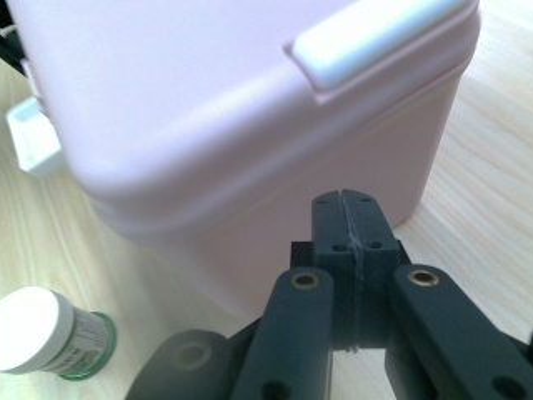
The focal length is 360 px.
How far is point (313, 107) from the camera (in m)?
0.11
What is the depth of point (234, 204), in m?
0.12
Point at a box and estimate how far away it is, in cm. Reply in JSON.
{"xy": [232, 107], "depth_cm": 10.1}
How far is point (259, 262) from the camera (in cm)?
15.7
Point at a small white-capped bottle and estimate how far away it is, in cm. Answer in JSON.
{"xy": [39, 335], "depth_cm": 17.4}
